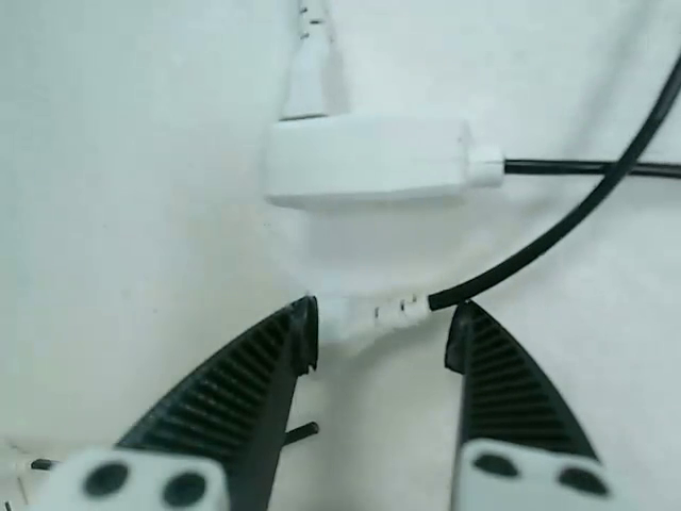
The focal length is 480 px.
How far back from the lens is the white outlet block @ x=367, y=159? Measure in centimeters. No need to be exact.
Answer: Maybe 11 centimeters.
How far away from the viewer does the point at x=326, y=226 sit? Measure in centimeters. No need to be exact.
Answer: Depth: 15 centimeters.
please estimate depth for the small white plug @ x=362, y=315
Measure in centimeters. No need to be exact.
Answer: I'd say 14 centimeters.
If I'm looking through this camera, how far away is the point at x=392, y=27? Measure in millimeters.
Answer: 133 millimeters or so.
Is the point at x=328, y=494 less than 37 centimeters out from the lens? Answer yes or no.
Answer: Yes
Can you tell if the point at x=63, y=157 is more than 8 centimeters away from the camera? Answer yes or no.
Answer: Yes
